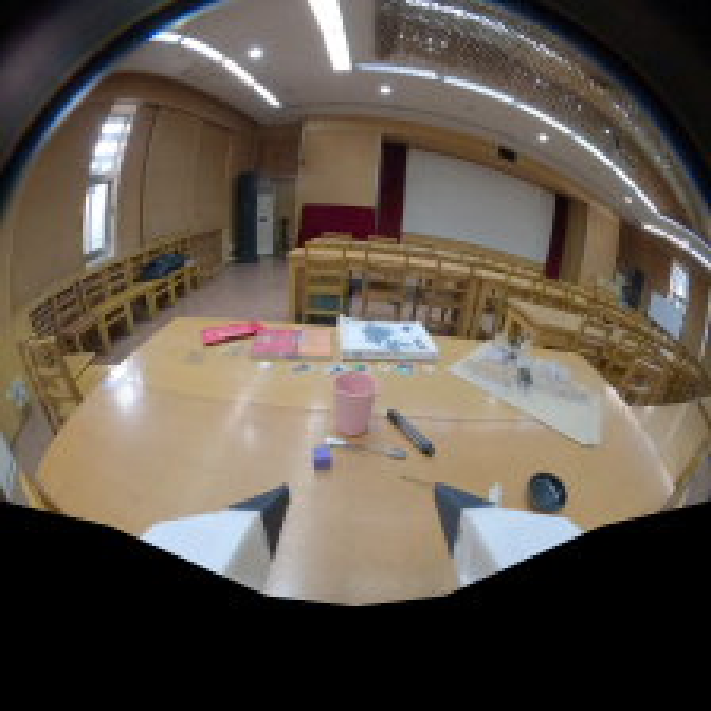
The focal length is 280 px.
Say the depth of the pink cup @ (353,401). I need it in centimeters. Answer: 47.0 centimetres
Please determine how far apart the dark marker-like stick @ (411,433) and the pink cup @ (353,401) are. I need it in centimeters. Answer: 13.5 centimetres
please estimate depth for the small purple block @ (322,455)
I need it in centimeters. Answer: 43.2 centimetres
